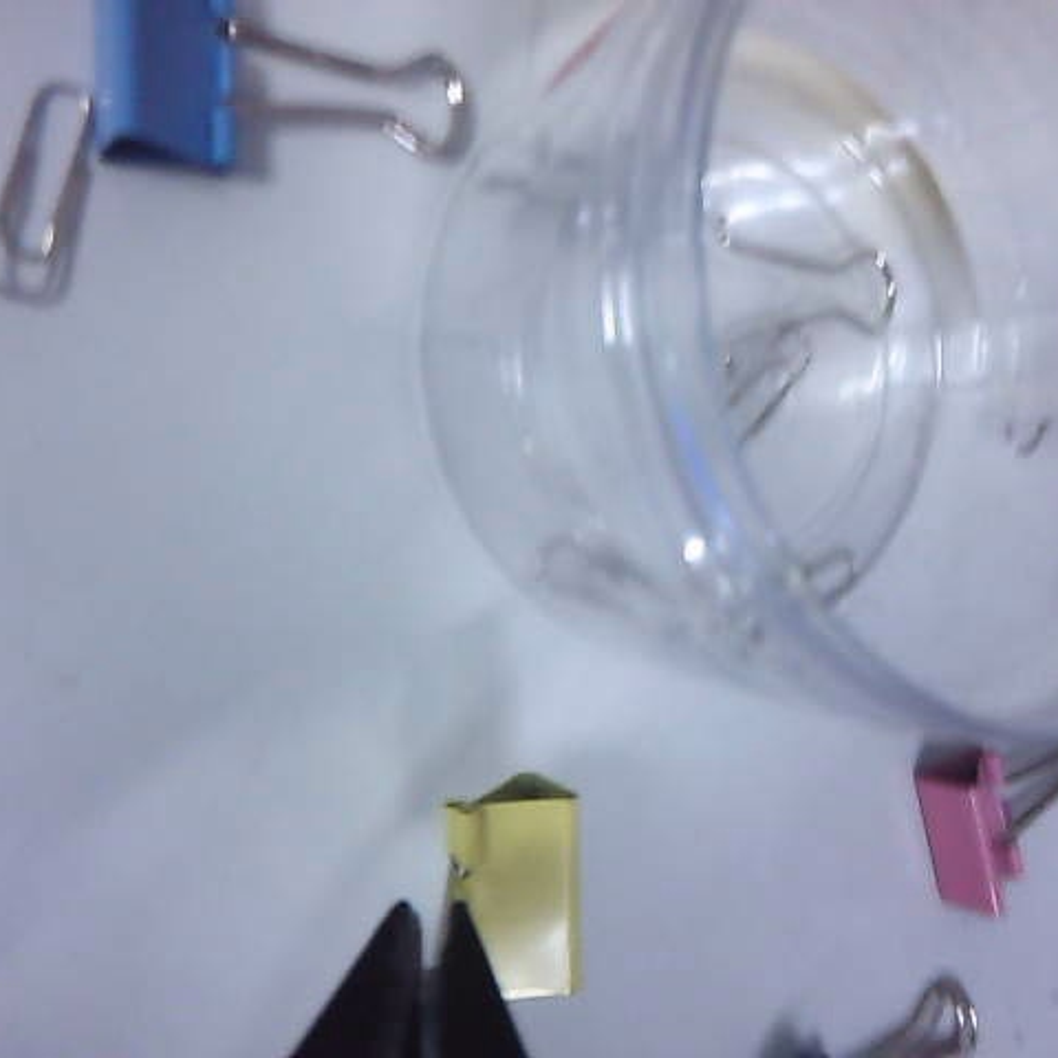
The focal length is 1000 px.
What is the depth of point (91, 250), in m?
0.125
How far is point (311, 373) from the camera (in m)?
0.137
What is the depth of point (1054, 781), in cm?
20.0
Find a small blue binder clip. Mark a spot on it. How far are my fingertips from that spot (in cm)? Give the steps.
Where the fingertips would meet: at (437, 916), depth ≈ 9.6 cm
Small blue binder clip: at (168, 104), depth ≈ 12.0 cm
Forward = object depth − fingertip depth = 12.0 − 9.6 = 2.4 cm
Right of the fingertips ≈ -3.4 cm
Down from the fingertips ≈ -8.7 cm
Straight-line distance = √(forward² + right² + down²) = √(2.4² + (-3.4)² + (-8.7)²) = 9.6 cm
